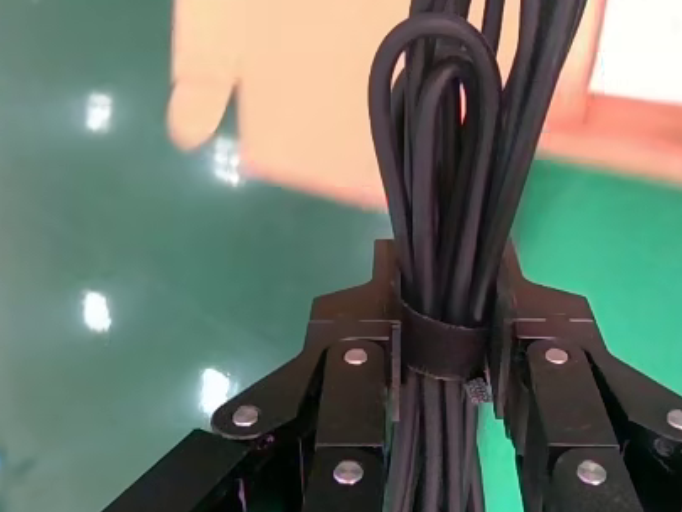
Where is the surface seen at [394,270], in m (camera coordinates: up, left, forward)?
(-0.003, -0.012, 0.154)

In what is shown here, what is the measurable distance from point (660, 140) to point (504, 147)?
189mm

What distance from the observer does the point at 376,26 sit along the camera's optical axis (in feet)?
1.211

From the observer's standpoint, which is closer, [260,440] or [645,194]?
[260,440]

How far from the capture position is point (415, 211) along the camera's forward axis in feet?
0.452

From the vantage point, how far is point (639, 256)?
0.309 m

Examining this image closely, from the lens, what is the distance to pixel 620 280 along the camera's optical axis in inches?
12.47

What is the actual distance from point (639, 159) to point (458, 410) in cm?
18.3

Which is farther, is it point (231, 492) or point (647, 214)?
point (647, 214)

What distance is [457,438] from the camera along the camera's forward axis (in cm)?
14.8

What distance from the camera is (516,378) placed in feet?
0.412

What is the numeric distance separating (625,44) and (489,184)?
0.198 meters

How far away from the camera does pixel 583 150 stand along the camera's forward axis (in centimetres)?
30.1

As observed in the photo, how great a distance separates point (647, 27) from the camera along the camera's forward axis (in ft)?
0.940

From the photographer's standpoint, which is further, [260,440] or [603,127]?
[603,127]

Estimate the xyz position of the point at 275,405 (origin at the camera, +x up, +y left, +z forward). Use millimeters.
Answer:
(-23, 10, 114)

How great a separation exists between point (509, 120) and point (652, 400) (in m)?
0.055

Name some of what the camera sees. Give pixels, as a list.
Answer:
- data cable [477, 123]
